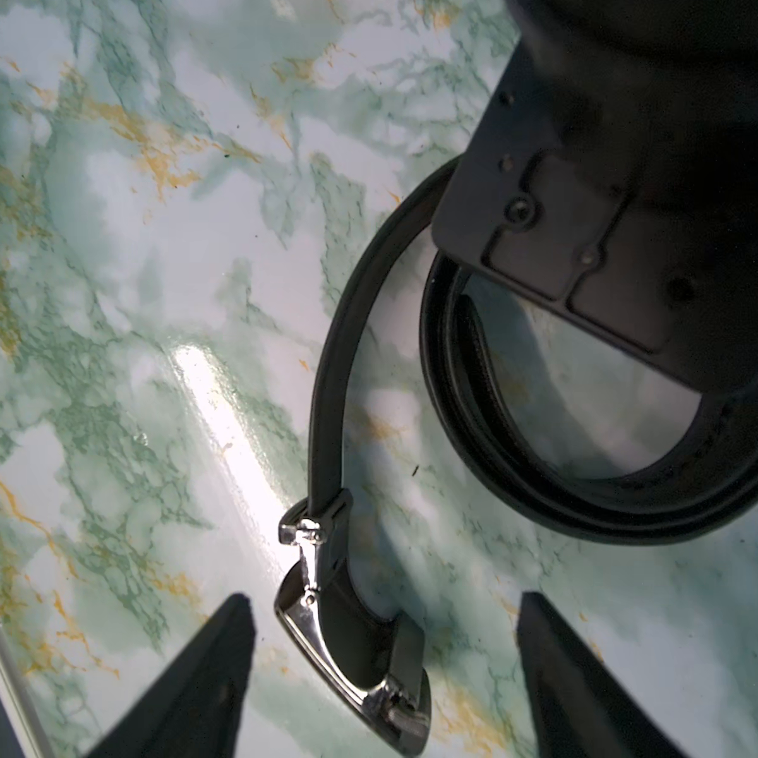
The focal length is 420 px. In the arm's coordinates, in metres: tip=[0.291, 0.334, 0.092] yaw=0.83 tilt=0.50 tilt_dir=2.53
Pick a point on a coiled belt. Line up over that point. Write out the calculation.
Coiled belt: at (624, 513)
Going straight down, the gripper lands at: (386, 509)
Error right in the picture ≈ 0.078 m
Error up in the picture ≈ 0.009 m
Picture right, in the arm's axes = (cos(yaw), sin(yaw)) = (cos(0.83), sin(0.83)) = (0.675, 0.738)
Picture up, in the arm's axes = (-sin(yaw), cos(yaw)) = (-0.738, 0.675)
Move = error right × picture right + error up × picture up = 0.078 × (0.675, 0.738) + 0.009 × (-0.738, 0.675) = (0.046, 0.064) m
Goal = tip + move = (0.291, 0.334) + (0.046, 0.064) = (0.337, 0.398) m
Distance to move = √(0.046² + 0.064²) = 0.079 m
Already lined up (within 0.02 m)? 0.079 ≥ 0.02, so no
